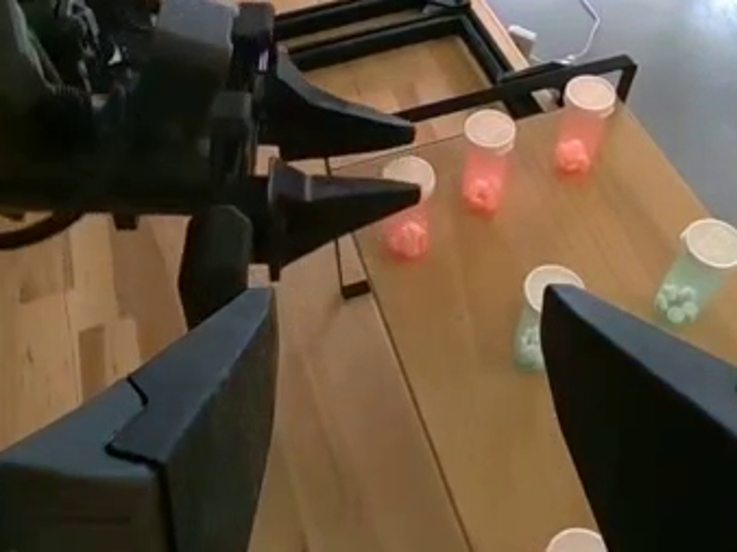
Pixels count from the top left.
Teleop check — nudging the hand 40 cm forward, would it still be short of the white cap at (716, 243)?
no

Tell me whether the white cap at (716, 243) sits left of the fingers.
no

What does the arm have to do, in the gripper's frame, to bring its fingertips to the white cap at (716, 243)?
right 15.3 cm; down 7.8 cm; forward 19.5 cm

